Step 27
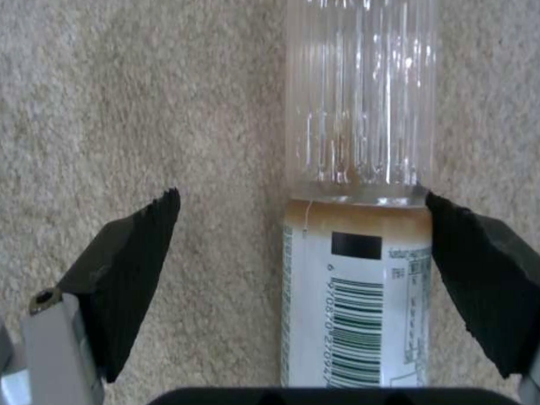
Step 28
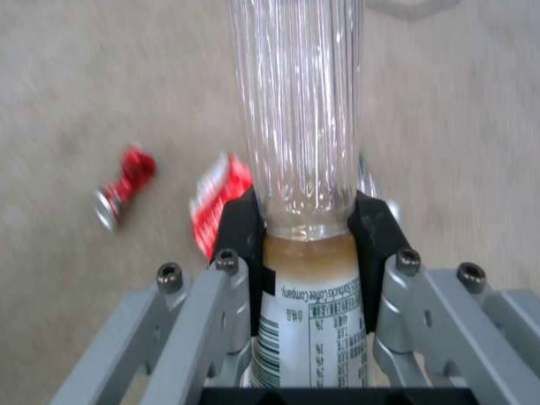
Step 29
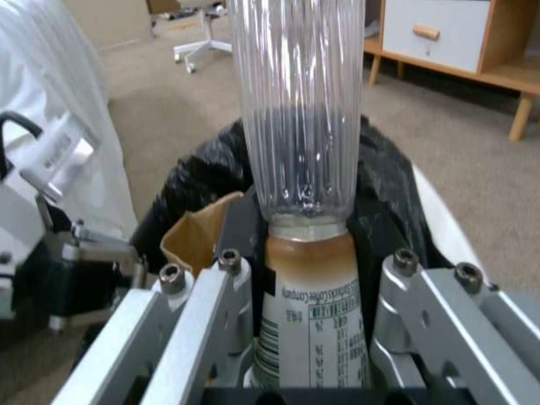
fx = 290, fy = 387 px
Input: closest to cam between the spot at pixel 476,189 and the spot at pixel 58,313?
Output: the spot at pixel 58,313
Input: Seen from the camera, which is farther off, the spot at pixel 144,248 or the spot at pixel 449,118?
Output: the spot at pixel 449,118
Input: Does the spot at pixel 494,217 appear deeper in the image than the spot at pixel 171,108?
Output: no
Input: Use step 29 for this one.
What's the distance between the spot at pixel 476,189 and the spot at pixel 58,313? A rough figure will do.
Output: 103 centimetres
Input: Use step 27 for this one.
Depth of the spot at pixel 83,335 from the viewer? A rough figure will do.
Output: 7 centimetres
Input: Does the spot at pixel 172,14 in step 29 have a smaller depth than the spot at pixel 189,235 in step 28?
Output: no
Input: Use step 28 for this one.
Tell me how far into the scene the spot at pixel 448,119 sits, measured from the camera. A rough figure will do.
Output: 61 centimetres
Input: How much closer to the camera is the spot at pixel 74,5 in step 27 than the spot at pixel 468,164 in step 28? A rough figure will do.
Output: 43 centimetres
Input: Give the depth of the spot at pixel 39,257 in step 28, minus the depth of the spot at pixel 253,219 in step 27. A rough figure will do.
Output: 40 centimetres
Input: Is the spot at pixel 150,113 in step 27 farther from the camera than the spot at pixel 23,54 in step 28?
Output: no
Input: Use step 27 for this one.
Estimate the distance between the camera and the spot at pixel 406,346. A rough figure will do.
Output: 8 centimetres
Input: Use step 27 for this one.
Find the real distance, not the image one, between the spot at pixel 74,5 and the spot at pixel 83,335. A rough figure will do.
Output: 11 centimetres
